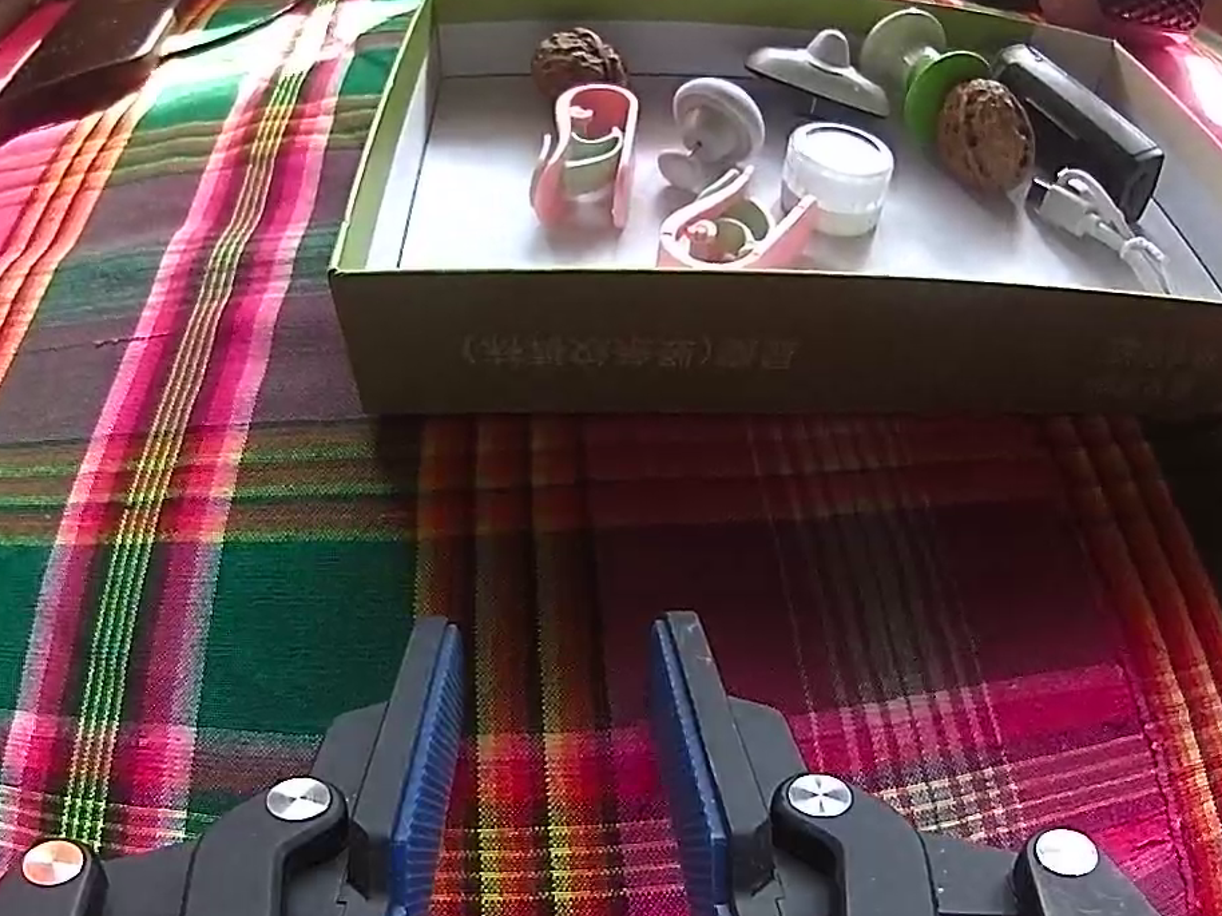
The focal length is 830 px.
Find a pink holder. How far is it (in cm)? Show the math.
Position in the image: (586, 159)
Edges: (540, 149), (632, 158)
Apparent size = sqrt((632 - 540)^2 + (158 - 149)^2) = 92 px
Real size ≈ 2.2 cm
Depth = focal length * real size / apparent size = 830 * 2.2 / 92 = 19.8 cm
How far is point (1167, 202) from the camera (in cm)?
20.6
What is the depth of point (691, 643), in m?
0.109
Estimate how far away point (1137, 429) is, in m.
0.155
